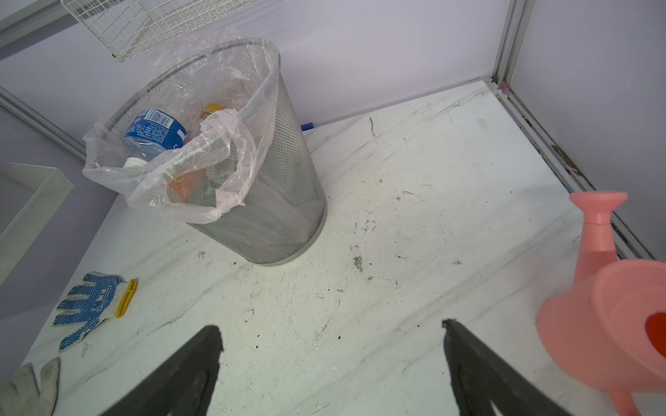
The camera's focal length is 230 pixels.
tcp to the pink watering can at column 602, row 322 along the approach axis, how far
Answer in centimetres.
Approx. 7.0 cm.

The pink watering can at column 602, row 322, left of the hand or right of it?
Right.

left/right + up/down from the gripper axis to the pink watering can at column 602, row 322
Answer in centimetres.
23.4 cm right, 8.9 cm down.

